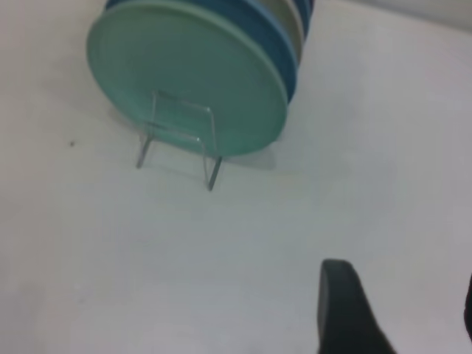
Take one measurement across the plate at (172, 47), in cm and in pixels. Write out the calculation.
True span ≈ 18.2 cm
Opposite edges: (87, 38), (286, 107)
Span in pixels = √((286 - 87)² + (107 - 38)²) = 211 px
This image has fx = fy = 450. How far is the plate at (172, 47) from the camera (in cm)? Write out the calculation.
Distance from the camera = focal length · true span / span in pixels = 450 · 18.2 / 211 = 38.8 cm
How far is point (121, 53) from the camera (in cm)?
39.8
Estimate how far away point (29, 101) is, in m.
0.52
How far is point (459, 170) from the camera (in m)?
0.54
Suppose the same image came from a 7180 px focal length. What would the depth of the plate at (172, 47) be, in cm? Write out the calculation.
Distance from the camera = focal length · true span / span in pixels = 7180 · 18.2 / 211 = 619.3 cm
